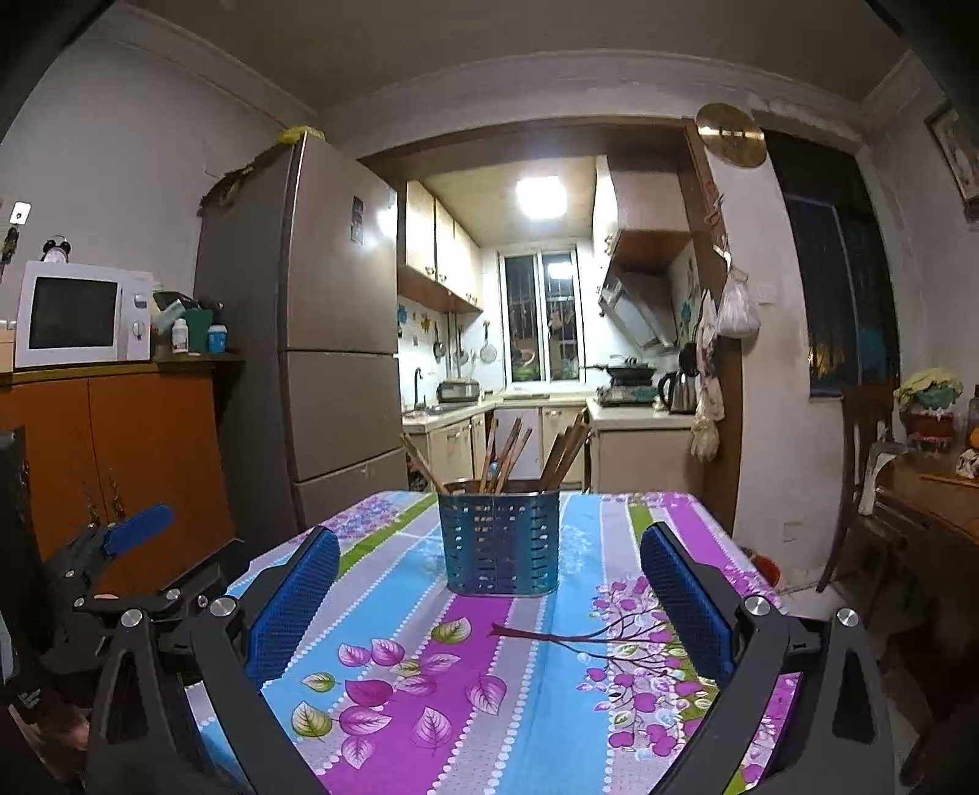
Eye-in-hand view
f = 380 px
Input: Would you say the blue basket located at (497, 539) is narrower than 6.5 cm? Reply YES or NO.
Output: NO
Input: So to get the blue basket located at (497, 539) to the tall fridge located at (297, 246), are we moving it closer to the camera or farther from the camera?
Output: farther
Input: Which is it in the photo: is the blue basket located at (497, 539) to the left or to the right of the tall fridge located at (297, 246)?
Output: right
